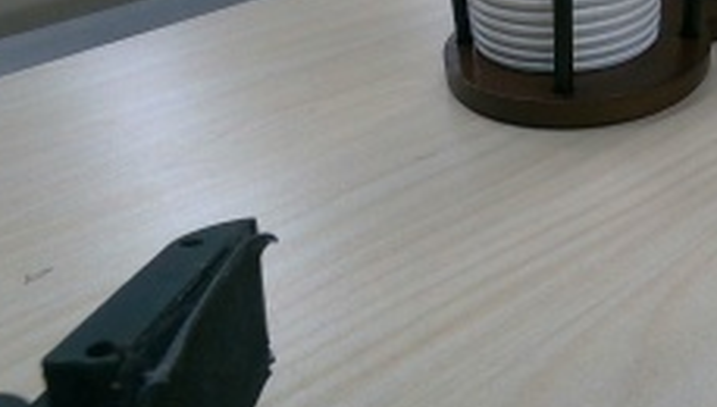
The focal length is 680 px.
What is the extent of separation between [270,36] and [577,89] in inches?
7.01

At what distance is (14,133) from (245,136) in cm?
10.7

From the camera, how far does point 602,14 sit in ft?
0.735

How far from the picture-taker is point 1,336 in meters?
0.197

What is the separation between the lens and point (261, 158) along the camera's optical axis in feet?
0.828

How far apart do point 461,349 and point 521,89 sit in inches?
4.43

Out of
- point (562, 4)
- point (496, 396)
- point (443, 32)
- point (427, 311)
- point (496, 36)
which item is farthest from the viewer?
point (443, 32)

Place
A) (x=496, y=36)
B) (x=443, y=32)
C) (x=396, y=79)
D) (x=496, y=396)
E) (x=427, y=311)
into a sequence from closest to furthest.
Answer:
(x=496, y=396) → (x=427, y=311) → (x=496, y=36) → (x=396, y=79) → (x=443, y=32)

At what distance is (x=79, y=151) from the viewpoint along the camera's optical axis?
11.07 inches

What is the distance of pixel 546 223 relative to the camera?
19.0 centimetres

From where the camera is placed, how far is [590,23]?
225 millimetres

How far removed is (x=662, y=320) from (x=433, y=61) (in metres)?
0.173

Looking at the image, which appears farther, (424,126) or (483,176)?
(424,126)

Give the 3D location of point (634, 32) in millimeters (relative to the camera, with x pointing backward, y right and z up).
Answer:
(-233, 99, 62)

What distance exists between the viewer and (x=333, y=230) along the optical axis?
207 millimetres

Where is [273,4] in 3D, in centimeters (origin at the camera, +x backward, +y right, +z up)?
(-39.2, -4.6, 11.2)

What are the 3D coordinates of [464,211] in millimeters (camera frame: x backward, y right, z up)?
(-202, 33, -2)

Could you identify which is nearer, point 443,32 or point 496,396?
point 496,396

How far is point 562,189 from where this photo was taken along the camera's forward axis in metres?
0.202

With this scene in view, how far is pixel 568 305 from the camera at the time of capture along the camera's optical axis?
0.534 feet

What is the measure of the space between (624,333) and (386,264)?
0.067 meters

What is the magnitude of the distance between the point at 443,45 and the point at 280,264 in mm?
153

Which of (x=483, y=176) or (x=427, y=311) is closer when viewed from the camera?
(x=427, y=311)
